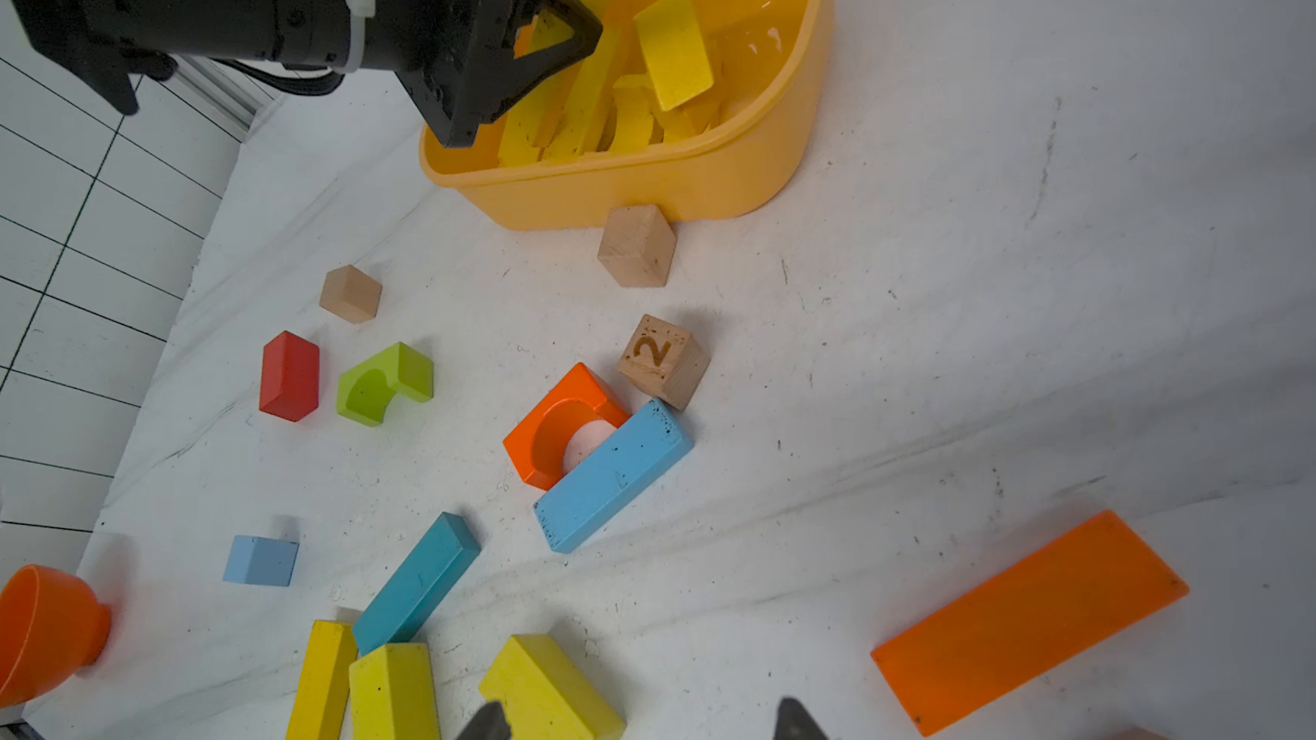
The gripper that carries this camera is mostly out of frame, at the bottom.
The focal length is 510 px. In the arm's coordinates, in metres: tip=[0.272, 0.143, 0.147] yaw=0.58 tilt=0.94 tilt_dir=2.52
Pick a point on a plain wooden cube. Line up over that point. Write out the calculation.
Plain wooden cube: at (638, 244)
Going straight down, the gripper lands at: (783, 693)
Offset right in the picture ≈ -0.048 m
Offset up in the picture ≈ 0.202 m
Picture right, in the arm's axes = (cos(yaw), sin(yaw)) = (cos(0.58), sin(0.58)) = (0.836, 0.548)
Picture up, in the arm's axes = (-sin(yaw), cos(yaw)) = (-0.548, 0.836)
Move = offset right × picture right + offset up × picture up = -0.048 × (0.836, 0.548) + 0.202 × (-0.548, 0.836) = (-0.151, 0.143) m
Target = tip + move = (0.272, 0.143) + (-0.151, 0.143) = (0.121, 0.286) m
Distance to move = √((-0.151)² + 0.143²) = 0.208 m
Already lined up (within 0.02 m)? 0.208 ≥ 0.02, so no
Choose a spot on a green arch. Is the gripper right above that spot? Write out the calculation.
Green arch: at (386, 380)
Going straight down, the gripper lands at: (783, 693)
Offset right in the picture ≈ -0.232 m
Offset up in the picture ≈ 0.169 m
Picture right, in the arm's axes = (cos(yaw), sin(yaw)) = (cos(0.58), sin(0.58)) = (0.836, 0.548)
Picture up, in the arm's axes = (-sin(yaw), cos(yaw)) = (-0.548, 0.836)
Move = offset right × picture right + offset up × picture up = -0.232 × (0.836, 0.548) + 0.169 × (-0.548, 0.836) = (-0.287, 0.014) m
Target = tip + move = (0.272, 0.143) + (-0.287, 0.014) = (-0.015, 0.157) m
Distance to move = √((-0.287)² + 0.014²) = 0.287 m
Lined up (within 0.02 m)? 0.287 ≥ 0.02, so no
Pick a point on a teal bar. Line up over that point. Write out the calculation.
Teal bar: at (414, 584)
Going straight down, the gripper lands at: (783, 693)
Offset right in the picture ≈ -0.201 m
Offset up in the picture ≈ 0.048 m
Picture right, in the arm's axes = (cos(yaw), sin(yaw)) = (cos(0.58), sin(0.58)) = (0.836, 0.548)
Picture up, in the arm's axes = (-sin(yaw), cos(yaw)) = (-0.548, 0.836)
Move = offset right × picture right + offset up × picture up = -0.201 × (0.836, 0.548) + 0.048 × (-0.548, 0.836) = (-0.194, -0.070) m
Target = tip + move = (0.272, 0.143) + (-0.194, -0.070) = (0.078, 0.073) m
Distance to move = √((-0.194)² + (-0.070)²) = 0.206 m
Already lined up (within 0.02 m)? 0.206 ≥ 0.02, so no
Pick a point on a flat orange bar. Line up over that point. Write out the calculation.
Flat orange bar: at (1033, 624)
Going straight down, the gripper lands at: (783, 693)
Offset right in the picture ≈ 0.087 m
Offset up in the picture ≈ 0.023 m
Picture right, in the arm's axes = (cos(yaw), sin(yaw)) = (cos(0.58), sin(0.58)) = (0.836, 0.548)
Picture up, in the arm's axes = (-sin(yaw), cos(yaw)) = (-0.548, 0.836)
Move = offset right × picture right + offset up × picture up = 0.087 × (0.836, 0.548) + 0.023 × (-0.548, 0.836) = (0.060, 0.067) m
Target = tip + move = (0.272, 0.143) + (0.060, 0.067) = (0.332, 0.210) m
Distance to move = √(0.060² + 0.067²) = 0.090 m
Already lined up (within 0.02 m)? 0.090 ≥ 0.02, so no
